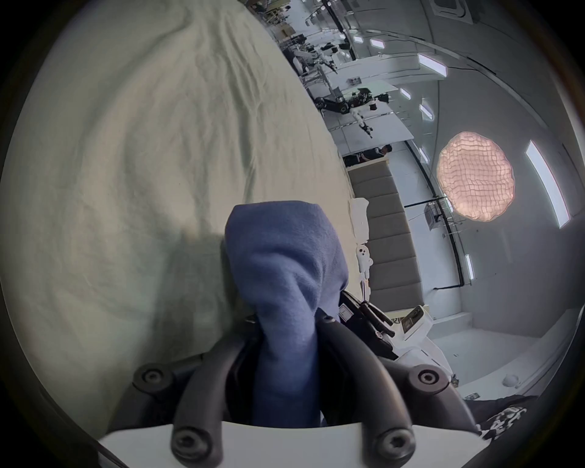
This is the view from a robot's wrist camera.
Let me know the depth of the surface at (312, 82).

111.1 in.

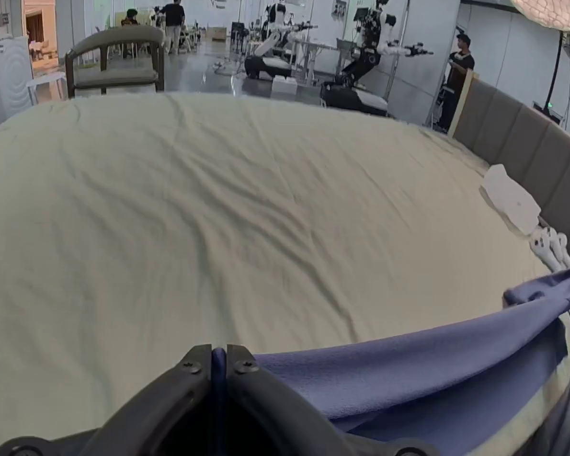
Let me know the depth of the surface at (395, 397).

5.5 in.

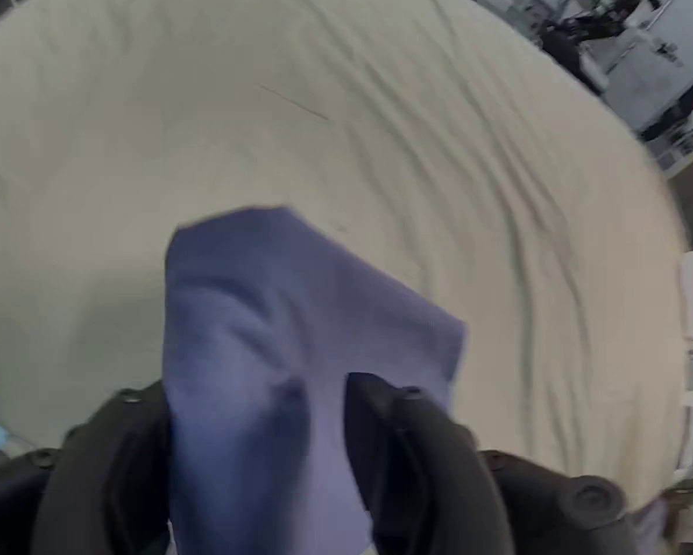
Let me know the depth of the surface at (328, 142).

12.4 in.

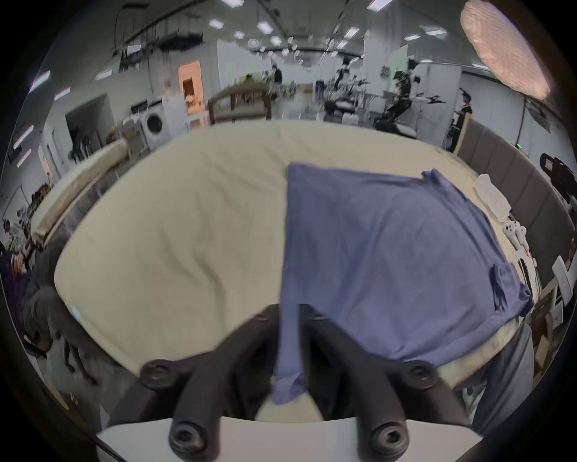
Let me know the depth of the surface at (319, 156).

19.1 in.

